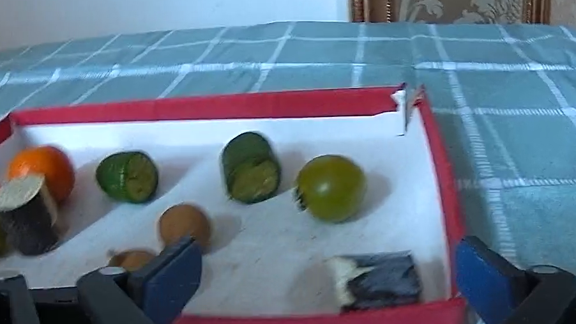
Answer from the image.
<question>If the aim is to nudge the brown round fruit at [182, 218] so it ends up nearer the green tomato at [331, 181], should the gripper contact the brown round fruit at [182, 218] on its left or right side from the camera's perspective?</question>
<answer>left</answer>
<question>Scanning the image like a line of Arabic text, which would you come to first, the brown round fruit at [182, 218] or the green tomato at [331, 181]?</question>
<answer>the green tomato</answer>
